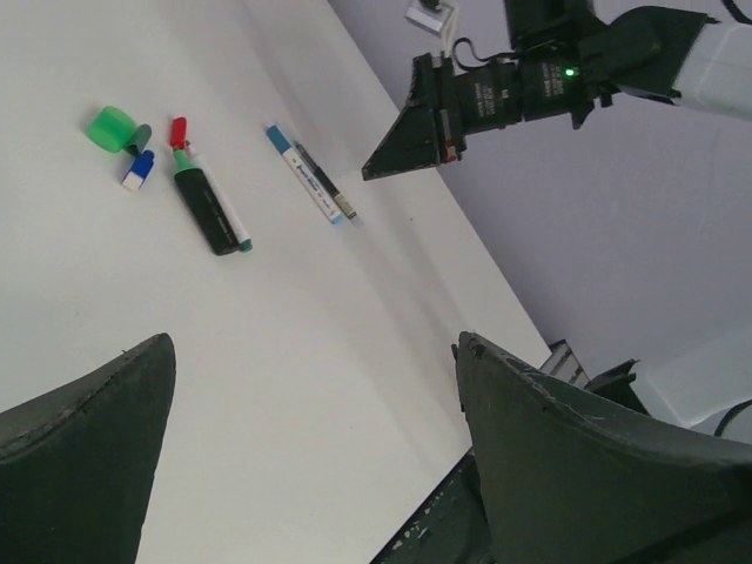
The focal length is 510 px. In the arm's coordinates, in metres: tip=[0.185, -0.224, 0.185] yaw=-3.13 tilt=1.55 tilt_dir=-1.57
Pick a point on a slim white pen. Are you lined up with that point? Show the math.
Slim white pen: at (199, 163)
Going straight down, the gripper lands at: (96, 488)
Offset right in the picture ≈ 0.010 m
Offset up in the picture ≈ 0.262 m
Picture right, in the arm's axes = (cos(yaw), sin(yaw)) = (cos(-3.13), sin(-3.13)) = (-1.000, -0.012)
Picture up, in the arm's axes = (-sin(yaw), cos(yaw)) = (0.012, -1.000)
Move = offset right × picture right + offset up × picture up = 0.010 × (-1.000, -0.012) + 0.262 × (0.012, -1.000) = (-0.007, -0.262) m
Target = tip + move = (0.185, -0.224) + (-0.007, -0.262) = (0.178, -0.486) m
Length of the move = √((-0.007)² + (-0.262)²) = 0.262 m
Lined up (within 0.02 m)? 0.262 ≥ 0.02, so no
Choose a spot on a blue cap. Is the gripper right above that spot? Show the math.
Blue cap: at (279, 140)
Going straight down, the gripper lands at: (96, 488)
Offset right in the picture ≈ 0.086 m
Offset up in the picture ≈ 0.362 m
Picture right, in the arm's axes = (cos(yaw), sin(yaw)) = (cos(-3.13), sin(-3.13)) = (-1.000, -0.012)
Picture up, in the arm's axes = (-sin(yaw), cos(yaw)) = (0.012, -1.000)
Move = offset right × picture right + offset up × picture up = 0.086 × (-1.000, -0.012) + 0.362 × (0.012, -1.000) = (-0.082, -0.363) m
Target = tip + move = (0.185, -0.224) + (-0.082, -0.363) = (0.103, -0.587) m
Length of the move = √((-0.082)² + (-0.363)²) = 0.372 m
Lined up (within 0.02 m)? 0.372 ≥ 0.02, so no
